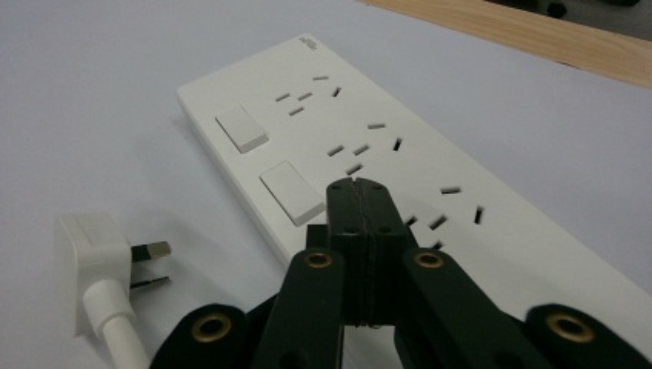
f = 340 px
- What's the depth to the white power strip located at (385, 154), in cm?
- 14.1cm
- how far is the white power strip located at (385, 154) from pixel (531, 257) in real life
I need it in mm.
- 65mm
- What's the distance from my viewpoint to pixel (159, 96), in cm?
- 20.9cm
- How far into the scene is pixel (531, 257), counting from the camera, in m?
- 0.112m
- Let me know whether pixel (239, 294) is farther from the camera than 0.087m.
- Yep
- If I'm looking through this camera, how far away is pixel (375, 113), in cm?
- 15.5cm
